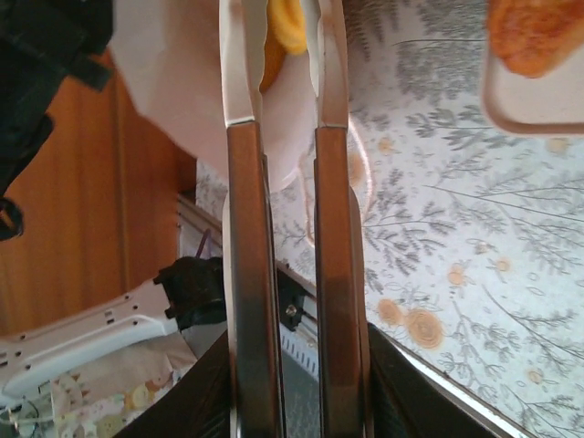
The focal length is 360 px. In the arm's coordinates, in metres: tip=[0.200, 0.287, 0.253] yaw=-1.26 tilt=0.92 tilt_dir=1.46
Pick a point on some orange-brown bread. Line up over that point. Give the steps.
Orange-brown bread: pixel (534, 34)
Where the gripper would land: (564, 233)
Offset right in the image: about -0.017 m
Offset up in the image: about 0.128 m
Image right, in the arm's axes = (cos(yaw), sin(yaw)) = (cos(-1.26), sin(-1.26)) = (0.306, -0.952)
Image up, in the arm's axes = (-sin(yaw), cos(yaw)) = (0.952, 0.306)
Move = offset right * image right + offset up * image up = -0.017 * (0.306, -0.952) + 0.128 * (0.952, 0.306) = (0.117, 0.055) m
New position = tip + move = (0.200, 0.287) + (0.117, 0.055) = (0.317, 0.342) m
Distance to move = sqrt(0.117^2 + 0.055^2) = 0.129 m
Lined up already (within 0.02 m)? 0.129 >= 0.02, so no
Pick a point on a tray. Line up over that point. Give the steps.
Tray: pixel (542, 107)
Where the gripper would land: (564, 233)
Offset right in the image: about -0.017 m
Offset up in the image: about 0.087 m
Image right, in the arm's axes = (cos(yaw), sin(yaw)) = (cos(-1.26), sin(-1.26)) = (0.306, -0.952)
Image up, in the arm's axes = (-sin(yaw), cos(yaw)) = (0.952, 0.306)
Move = offset right * image right + offset up * image up = -0.017 * (0.306, -0.952) + 0.087 * (0.952, 0.306) = (0.078, 0.043) m
New position = tip + move = (0.200, 0.287) + (0.078, 0.043) = (0.278, 0.330) m
Distance to move = sqrt(0.078^2 + 0.043^2) = 0.089 m
Lined up already (within 0.02 m)? 0.089 >= 0.02, so no
